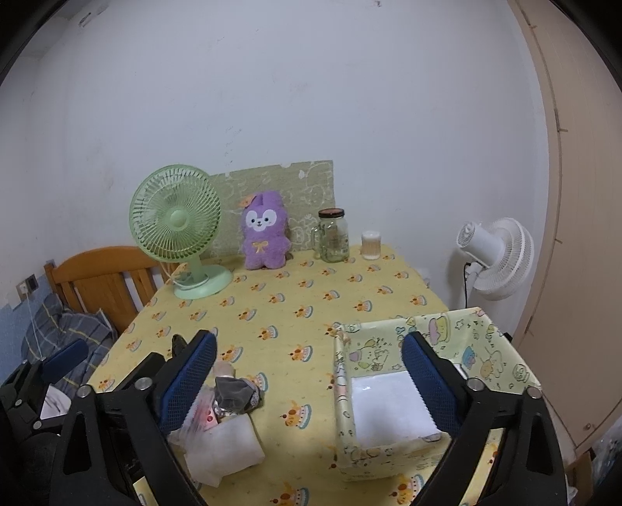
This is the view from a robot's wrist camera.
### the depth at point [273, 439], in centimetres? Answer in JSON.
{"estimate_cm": 22.6}

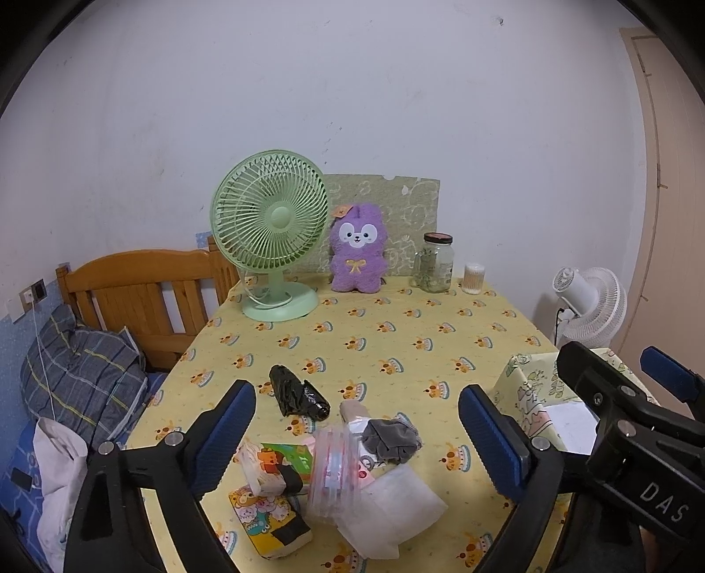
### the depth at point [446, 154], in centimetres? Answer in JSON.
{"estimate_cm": 61.3}

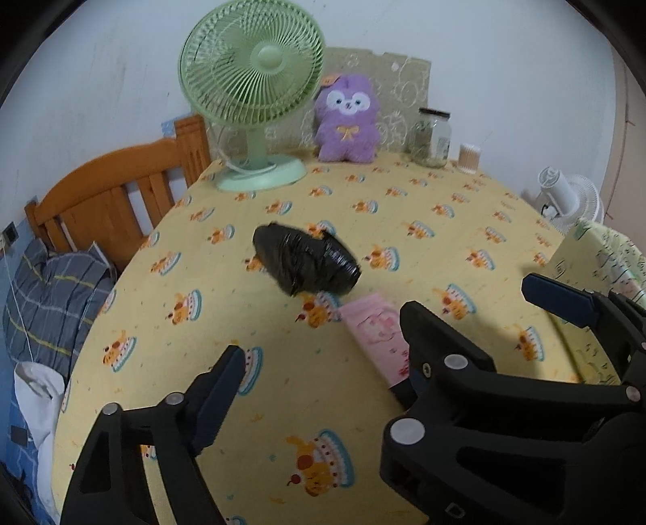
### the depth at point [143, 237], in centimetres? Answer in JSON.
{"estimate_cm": 63.8}

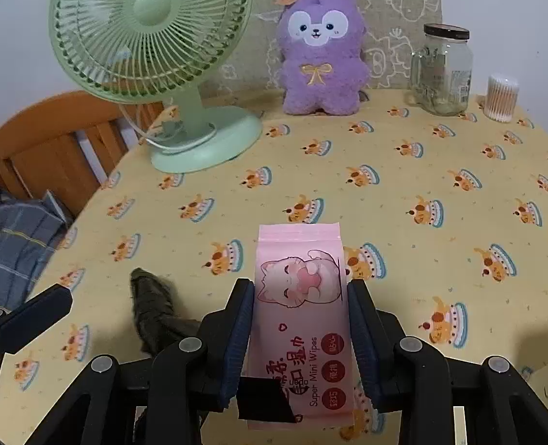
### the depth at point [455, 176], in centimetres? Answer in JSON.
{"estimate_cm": 28.4}

